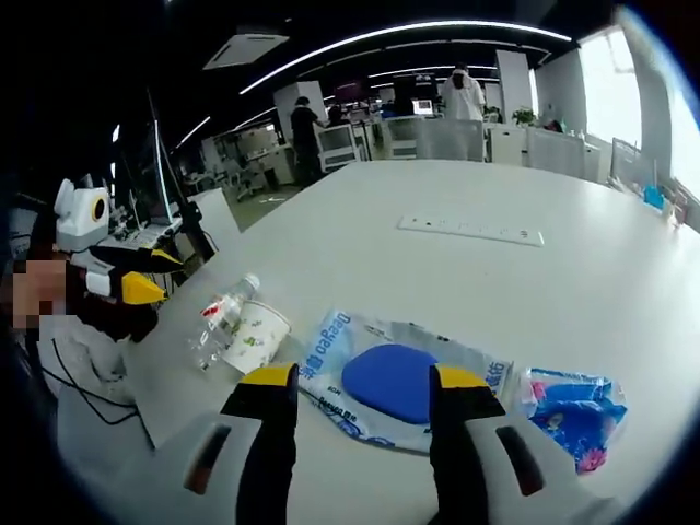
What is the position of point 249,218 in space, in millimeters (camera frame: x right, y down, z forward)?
(-1580, -702, 3006)

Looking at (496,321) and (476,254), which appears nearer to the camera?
(496,321)

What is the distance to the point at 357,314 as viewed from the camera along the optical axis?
27.8cm

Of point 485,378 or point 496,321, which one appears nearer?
point 485,378

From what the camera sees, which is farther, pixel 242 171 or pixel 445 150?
pixel 242 171

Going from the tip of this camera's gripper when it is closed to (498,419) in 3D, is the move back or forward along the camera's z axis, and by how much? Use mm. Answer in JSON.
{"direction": "back", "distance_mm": 77}

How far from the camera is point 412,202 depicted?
1.779ft

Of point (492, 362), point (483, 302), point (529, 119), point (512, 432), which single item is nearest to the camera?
point (512, 432)

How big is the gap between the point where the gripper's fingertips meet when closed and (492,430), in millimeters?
86

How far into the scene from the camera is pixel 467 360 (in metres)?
0.202

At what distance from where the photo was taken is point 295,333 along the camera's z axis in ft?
0.930

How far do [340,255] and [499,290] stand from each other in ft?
0.889

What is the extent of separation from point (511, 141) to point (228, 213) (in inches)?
123.93

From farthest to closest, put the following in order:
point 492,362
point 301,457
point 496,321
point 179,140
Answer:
point 179,140
point 496,321
point 492,362
point 301,457

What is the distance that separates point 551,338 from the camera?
0.636 ft

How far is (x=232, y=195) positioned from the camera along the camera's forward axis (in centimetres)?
407.0

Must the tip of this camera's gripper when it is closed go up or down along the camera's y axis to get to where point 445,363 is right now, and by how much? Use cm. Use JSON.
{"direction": "down", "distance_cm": 4.2}

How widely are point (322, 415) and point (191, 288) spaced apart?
44.7cm

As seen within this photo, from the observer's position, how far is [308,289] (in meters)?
0.356

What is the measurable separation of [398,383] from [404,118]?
2593mm

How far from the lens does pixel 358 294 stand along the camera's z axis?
32.7 centimetres

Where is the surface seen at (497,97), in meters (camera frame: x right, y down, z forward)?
(2.874, -3.545, 3.206)

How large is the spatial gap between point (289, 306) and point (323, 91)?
5536 mm

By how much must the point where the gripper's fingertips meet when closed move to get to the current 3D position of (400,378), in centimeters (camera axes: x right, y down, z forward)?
(2.8, 5.3, 7.5)

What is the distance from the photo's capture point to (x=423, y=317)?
0.272 metres

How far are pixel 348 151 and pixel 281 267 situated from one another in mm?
2502

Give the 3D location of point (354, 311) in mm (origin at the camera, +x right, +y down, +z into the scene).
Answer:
(-7, 59, 303)
